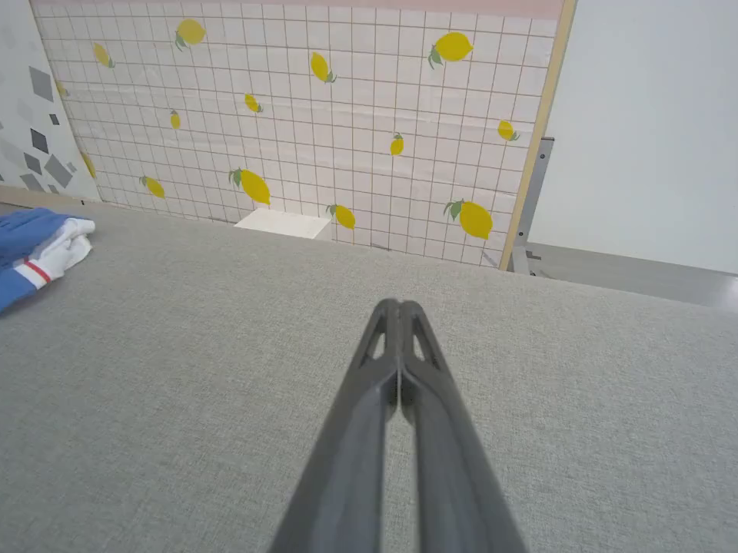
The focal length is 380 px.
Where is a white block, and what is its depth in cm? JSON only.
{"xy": [314, 223], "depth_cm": 101.0}
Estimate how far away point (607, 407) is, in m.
0.27
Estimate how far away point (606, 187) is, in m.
0.98
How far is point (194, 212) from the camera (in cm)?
112.5
